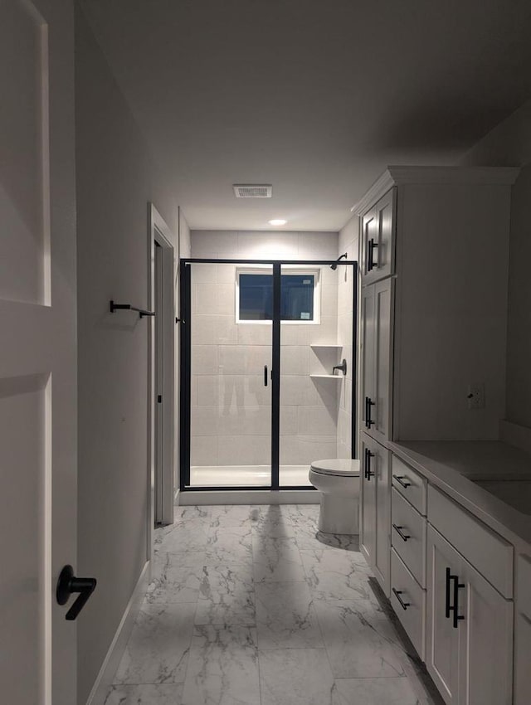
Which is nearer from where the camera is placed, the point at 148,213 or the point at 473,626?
the point at 473,626

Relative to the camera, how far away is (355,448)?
456 centimetres

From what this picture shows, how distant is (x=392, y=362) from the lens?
104 inches

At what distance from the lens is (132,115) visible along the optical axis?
2594 mm

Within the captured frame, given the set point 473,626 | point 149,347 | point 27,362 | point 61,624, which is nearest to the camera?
point 27,362

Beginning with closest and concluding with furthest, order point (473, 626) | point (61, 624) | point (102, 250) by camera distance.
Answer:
point (61, 624)
point (473, 626)
point (102, 250)

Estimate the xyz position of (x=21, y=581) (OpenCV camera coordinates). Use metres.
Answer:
(-0.35, 0.33, 0.77)

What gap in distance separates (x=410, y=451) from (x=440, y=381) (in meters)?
0.45

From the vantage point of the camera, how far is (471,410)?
2.66 meters

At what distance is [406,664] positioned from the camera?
2342mm

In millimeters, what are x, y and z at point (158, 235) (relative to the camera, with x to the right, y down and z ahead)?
(-716, -782, 3551)

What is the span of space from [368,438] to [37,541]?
2444 millimetres

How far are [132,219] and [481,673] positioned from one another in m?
2.28

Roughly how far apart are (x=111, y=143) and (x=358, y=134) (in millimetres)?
1324

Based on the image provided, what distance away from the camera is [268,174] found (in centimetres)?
354

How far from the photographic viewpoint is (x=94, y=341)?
194 cm

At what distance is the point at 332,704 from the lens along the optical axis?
2.08m

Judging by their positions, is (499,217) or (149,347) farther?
(149,347)

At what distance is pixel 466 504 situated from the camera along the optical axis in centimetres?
170

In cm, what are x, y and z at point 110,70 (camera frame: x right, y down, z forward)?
(-63, -114, 216)

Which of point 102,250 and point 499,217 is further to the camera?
point 499,217

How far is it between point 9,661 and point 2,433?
31cm

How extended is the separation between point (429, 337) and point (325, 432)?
218 centimetres
